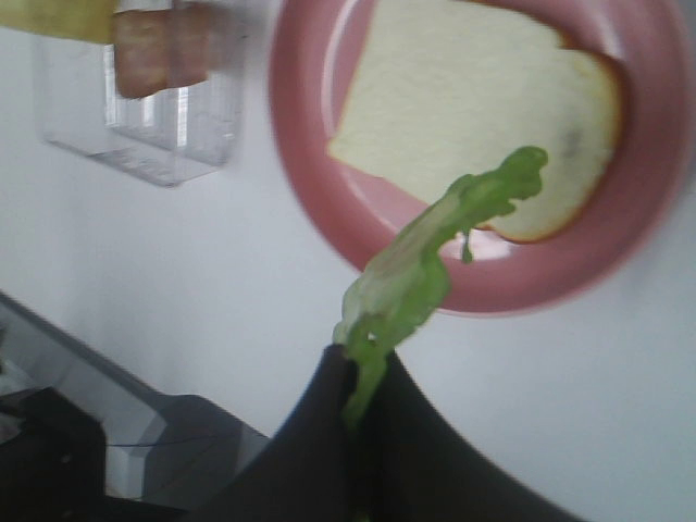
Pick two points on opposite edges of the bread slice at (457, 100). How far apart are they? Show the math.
Actual size: about 12.9 cm
Edge pixels: (361, 58), (606, 165)
Size in pixels = sqrt((606 - 361)^2 + (165 - 58)^2) = 267 px
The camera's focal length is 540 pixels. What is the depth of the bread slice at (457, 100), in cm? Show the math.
Depth = focal length * actual size / size in pixels = 540 * 12.9 / 267 = 26.1 cm
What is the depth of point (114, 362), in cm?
50.4
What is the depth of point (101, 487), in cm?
53.3
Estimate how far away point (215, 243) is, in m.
0.401
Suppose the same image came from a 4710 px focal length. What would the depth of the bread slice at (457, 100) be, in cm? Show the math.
Depth = focal length * actual size / size in pixels = 4710 * 12.9 / 267 = 227.6 cm
